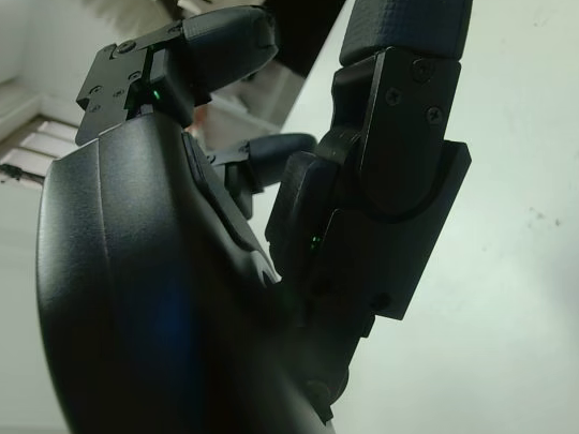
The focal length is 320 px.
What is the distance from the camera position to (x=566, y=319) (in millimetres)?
149

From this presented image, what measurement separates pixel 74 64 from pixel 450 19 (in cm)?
320.0

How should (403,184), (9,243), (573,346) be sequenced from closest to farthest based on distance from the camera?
(403,184), (573,346), (9,243)

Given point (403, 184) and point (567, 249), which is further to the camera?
point (567, 249)

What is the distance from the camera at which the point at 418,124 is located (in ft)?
0.234

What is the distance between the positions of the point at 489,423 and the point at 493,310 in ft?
0.183

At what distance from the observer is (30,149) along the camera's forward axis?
237.1 cm

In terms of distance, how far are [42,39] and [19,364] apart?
243.8cm

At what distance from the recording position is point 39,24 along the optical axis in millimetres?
2272

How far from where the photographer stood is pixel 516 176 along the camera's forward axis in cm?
18.1

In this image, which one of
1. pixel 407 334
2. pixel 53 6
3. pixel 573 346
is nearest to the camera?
pixel 573 346

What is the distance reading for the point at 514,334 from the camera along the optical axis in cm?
16.6

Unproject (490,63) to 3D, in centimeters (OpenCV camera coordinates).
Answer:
(13.4, -10.2, 20.8)

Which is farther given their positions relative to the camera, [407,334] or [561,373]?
[407,334]

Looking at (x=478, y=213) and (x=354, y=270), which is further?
(x=478, y=213)

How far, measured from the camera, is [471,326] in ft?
0.606

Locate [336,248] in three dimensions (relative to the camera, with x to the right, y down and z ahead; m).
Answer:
(0.011, 0.007, 0.076)

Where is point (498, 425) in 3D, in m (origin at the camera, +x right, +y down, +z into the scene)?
(0.103, 0.103, 0.163)

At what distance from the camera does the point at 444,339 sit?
0.196 m

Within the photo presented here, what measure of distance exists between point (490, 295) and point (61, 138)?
3.226 m

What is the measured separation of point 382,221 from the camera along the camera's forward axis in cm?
7.7

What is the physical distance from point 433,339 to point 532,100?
153 millimetres
